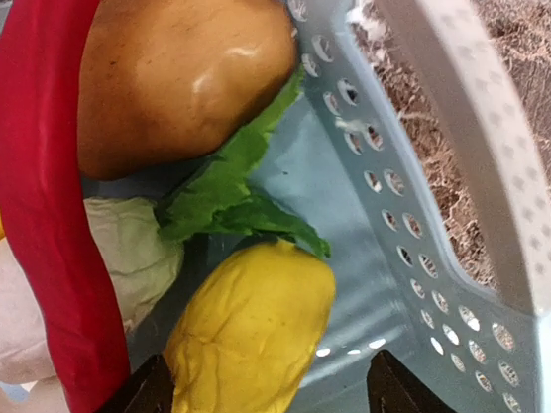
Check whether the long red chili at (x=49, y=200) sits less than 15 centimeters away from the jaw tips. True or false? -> True
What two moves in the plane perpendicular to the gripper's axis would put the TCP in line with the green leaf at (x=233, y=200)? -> Left 1.1 centimeters / up 4.4 centimeters
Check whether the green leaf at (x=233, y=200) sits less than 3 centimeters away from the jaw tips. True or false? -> False
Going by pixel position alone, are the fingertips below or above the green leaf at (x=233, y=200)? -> Below
